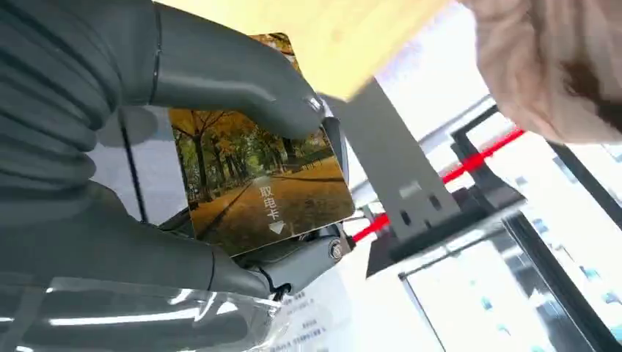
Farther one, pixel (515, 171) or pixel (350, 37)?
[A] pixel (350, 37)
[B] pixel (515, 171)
B
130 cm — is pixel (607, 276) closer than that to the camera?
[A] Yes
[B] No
B
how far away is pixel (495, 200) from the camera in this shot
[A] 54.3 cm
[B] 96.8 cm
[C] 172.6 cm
B
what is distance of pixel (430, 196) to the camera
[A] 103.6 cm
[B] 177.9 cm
A
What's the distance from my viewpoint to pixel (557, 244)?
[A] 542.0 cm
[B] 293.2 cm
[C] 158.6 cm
B
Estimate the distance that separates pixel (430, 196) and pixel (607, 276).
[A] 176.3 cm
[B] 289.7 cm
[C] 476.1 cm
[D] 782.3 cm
B
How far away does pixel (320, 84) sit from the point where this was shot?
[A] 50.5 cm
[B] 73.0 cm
A
